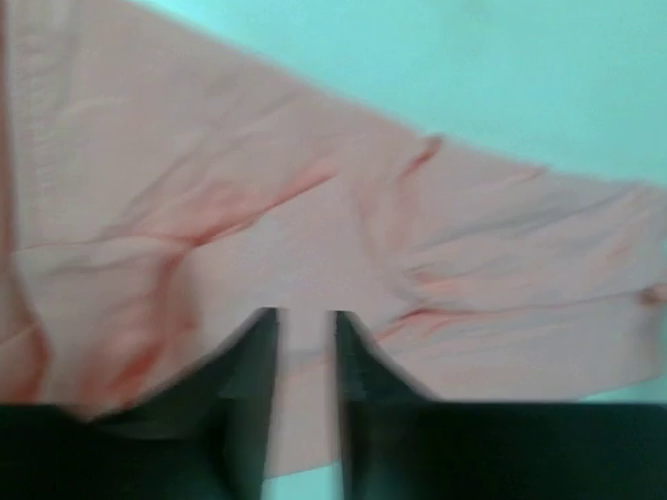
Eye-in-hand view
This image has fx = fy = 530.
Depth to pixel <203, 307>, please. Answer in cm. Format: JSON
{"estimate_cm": 25.9}
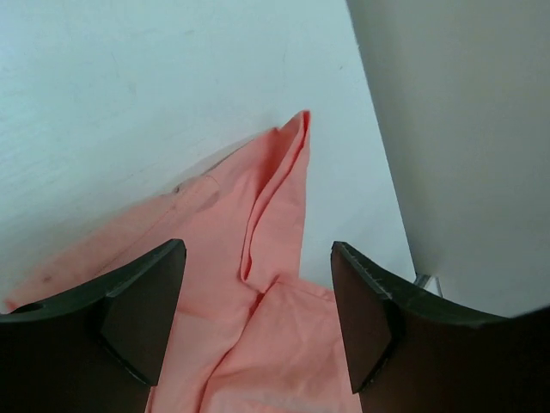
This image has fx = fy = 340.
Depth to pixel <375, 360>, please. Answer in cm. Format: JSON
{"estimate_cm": 8.8}
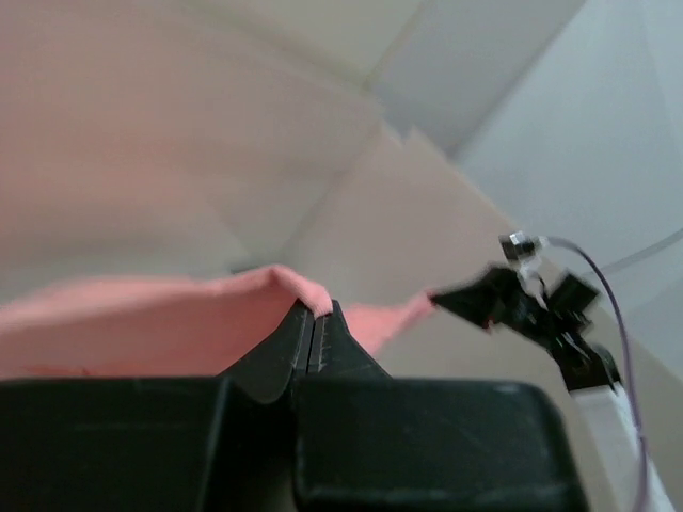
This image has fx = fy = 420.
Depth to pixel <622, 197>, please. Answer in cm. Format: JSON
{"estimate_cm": 125.8}
